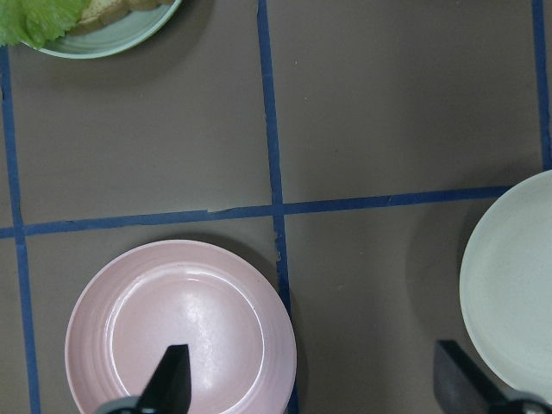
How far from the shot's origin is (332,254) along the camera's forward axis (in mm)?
365

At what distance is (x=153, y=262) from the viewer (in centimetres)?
36.0

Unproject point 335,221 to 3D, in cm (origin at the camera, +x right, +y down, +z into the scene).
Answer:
(5.2, 1.1, 36.4)

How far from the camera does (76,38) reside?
357 millimetres

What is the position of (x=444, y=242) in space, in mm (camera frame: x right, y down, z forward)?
(150, 31, 360)

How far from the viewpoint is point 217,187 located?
1.206ft

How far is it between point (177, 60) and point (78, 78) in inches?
3.66

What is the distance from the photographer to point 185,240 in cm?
34.9

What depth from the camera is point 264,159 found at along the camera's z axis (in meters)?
0.365

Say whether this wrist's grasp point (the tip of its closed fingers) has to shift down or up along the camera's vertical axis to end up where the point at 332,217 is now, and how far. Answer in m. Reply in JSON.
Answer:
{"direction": "up", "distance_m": 0.049}

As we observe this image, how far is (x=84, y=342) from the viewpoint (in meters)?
0.366

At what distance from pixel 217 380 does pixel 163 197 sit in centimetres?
17.8

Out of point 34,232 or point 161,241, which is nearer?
point 161,241

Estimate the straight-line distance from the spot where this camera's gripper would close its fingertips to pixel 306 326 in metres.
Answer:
0.215

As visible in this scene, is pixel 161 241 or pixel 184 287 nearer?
pixel 161 241

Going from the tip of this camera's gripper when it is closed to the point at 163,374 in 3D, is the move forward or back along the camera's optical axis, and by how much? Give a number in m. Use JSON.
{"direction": "back", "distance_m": 0.036}

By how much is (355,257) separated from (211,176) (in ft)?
0.496

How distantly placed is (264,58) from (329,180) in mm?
125

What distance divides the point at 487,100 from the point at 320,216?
7.10 inches

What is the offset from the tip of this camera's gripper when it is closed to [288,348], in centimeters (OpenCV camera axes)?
(-0.3, 6.5, 19.2)

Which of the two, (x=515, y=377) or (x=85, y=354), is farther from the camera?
(x=85, y=354)

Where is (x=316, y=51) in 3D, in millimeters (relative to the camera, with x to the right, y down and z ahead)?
(34, -142, 360)

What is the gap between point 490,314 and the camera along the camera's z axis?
13.66 inches

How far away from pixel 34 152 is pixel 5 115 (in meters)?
0.044

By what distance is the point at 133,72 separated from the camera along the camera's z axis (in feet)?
1.202
